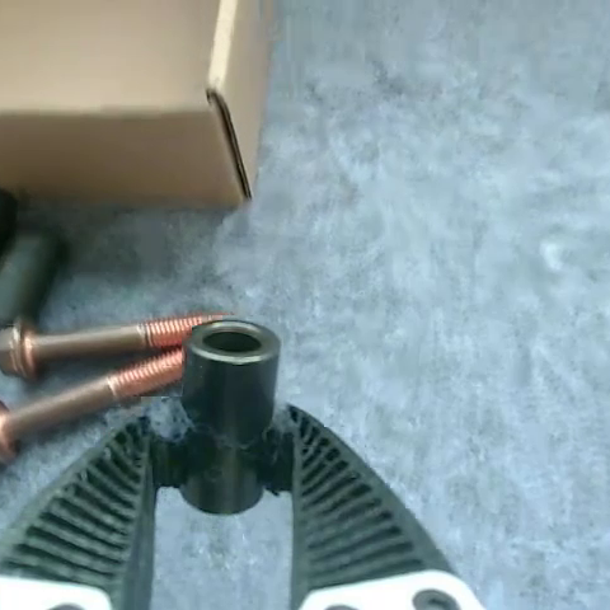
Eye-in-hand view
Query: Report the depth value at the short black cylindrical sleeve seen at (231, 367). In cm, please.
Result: 10.2 centimetres
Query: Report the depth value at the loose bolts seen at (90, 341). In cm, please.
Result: 18.0 centimetres
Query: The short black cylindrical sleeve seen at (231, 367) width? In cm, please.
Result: 1.6 centimetres
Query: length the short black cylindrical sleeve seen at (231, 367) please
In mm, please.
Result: 38 millimetres
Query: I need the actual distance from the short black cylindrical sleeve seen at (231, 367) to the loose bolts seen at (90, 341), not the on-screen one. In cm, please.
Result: 9.2 centimetres
